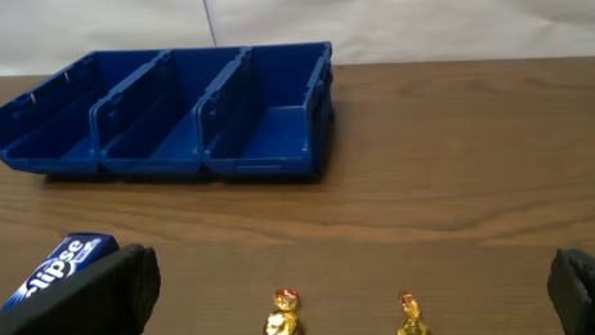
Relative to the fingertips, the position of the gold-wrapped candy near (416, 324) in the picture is lower.
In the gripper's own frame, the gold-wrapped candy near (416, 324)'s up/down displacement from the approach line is 14.5 cm down.
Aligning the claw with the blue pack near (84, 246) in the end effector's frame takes 20.0 cm to the left and 14.9 cm down.
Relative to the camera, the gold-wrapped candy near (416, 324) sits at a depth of 24.3 cm.
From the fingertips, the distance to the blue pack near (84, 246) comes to 28.8 cm.
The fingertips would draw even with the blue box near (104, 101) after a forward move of 25.9 cm.
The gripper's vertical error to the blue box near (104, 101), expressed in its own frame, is 8.8 cm down.
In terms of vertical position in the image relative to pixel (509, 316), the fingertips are further up.
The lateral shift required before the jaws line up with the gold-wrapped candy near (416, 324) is 3.2 cm to the right.
